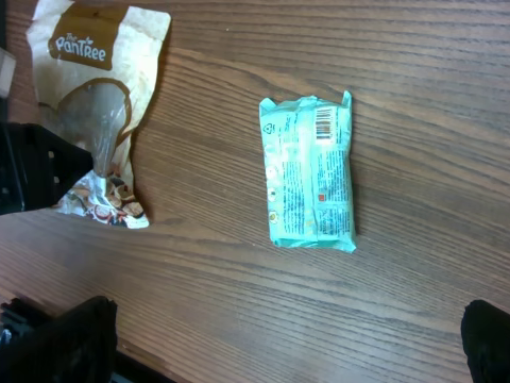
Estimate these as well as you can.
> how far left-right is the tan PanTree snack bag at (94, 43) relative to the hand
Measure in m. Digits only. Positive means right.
-0.190
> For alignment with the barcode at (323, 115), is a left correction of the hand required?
No
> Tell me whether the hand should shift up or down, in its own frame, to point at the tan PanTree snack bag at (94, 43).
up
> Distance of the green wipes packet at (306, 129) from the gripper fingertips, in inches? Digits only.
7.7
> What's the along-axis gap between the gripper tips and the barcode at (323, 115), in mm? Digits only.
196
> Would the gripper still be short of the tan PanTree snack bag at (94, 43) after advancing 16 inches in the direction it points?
No
